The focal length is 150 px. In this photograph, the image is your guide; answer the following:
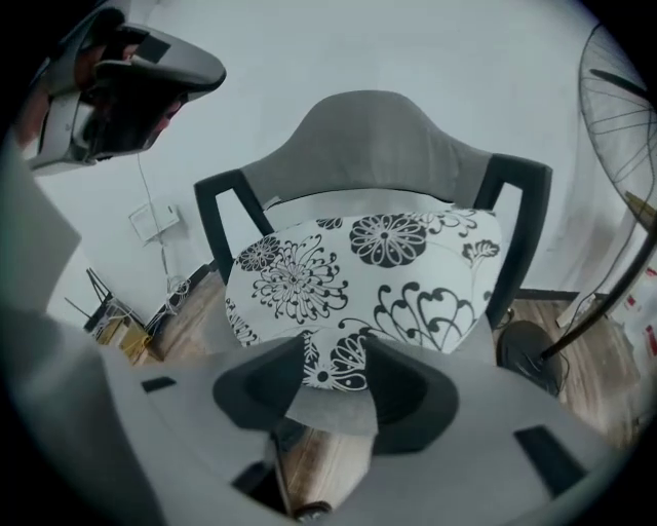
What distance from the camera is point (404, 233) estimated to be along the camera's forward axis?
0.478 ft

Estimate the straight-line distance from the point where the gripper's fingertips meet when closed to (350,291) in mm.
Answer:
58

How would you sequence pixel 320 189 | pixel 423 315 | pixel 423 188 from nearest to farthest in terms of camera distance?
pixel 423 315
pixel 423 188
pixel 320 189

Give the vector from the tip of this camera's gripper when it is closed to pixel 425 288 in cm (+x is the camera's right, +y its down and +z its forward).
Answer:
(8.5, -3.1, 1.3)

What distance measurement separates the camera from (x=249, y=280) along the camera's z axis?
0.216 metres

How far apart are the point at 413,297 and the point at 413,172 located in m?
0.326

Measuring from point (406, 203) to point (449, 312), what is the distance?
1.707 feet

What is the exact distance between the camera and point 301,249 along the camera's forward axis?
20.8 centimetres

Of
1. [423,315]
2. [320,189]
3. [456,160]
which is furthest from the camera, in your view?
[320,189]

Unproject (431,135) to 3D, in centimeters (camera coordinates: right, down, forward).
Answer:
(20.8, -26.9, 23.9)

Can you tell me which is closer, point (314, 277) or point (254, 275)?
point (314, 277)

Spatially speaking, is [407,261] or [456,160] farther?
[456,160]

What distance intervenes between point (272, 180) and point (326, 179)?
0.474ft

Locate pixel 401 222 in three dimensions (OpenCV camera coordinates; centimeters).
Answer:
(7.3, -4.2, 15.3)

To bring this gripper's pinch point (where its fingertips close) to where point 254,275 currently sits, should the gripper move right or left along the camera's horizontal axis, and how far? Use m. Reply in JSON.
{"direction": "left", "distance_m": 0.113}

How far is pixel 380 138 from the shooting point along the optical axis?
0.316m

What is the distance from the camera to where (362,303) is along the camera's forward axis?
0.142 metres

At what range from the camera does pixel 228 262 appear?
0.274 meters

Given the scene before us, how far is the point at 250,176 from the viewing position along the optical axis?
0.299 metres

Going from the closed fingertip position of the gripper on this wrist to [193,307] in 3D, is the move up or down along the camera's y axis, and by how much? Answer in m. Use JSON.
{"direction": "down", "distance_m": 0.255}

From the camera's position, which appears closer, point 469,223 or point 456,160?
point 469,223

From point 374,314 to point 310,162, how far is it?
0.400 metres

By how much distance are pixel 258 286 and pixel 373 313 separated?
16.0 cm

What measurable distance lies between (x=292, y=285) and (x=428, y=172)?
0.357 m

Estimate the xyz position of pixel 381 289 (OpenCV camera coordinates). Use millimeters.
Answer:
(45, 25, 139)

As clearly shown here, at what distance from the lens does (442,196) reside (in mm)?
274

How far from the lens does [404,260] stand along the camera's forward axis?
0.448 ft
